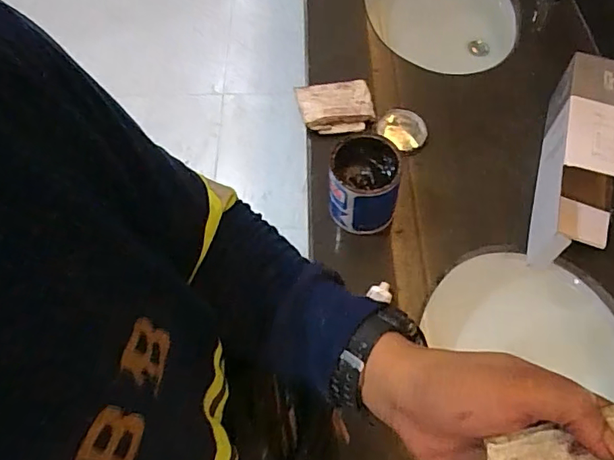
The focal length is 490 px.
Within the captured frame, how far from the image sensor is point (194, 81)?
204.4 centimetres

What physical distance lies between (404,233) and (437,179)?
127mm

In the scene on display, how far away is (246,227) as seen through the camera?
16.16 inches

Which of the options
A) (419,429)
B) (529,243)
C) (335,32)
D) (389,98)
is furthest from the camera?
(335,32)

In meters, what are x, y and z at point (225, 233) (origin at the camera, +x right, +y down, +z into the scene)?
(-0.062, 0.001, 0.397)

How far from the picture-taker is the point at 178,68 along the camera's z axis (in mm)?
2102

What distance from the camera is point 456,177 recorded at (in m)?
0.81

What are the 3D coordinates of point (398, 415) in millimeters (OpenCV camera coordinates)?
(56, 110, 301)

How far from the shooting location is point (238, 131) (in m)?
2.04

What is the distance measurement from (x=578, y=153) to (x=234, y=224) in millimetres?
510

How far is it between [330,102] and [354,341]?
1.965 ft

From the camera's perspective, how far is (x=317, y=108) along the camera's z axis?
33.20 inches

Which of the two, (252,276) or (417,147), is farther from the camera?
(417,147)

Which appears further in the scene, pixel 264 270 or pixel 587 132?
pixel 587 132

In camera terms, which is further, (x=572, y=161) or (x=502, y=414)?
(x=572, y=161)

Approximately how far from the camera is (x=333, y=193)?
0.69 metres

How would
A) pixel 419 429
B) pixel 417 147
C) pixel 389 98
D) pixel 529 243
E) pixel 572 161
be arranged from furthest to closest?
pixel 389 98
pixel 417 147
pixel 529 243
pixel 572 161
pixel 419 429

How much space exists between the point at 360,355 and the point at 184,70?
2.00 meters

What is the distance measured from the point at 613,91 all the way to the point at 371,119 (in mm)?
393

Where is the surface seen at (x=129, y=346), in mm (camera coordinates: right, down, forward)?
(-80, 52, 244)

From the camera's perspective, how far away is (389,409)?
0.30 meters

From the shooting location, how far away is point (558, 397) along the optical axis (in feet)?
0.79

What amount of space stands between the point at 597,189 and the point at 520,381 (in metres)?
0.56
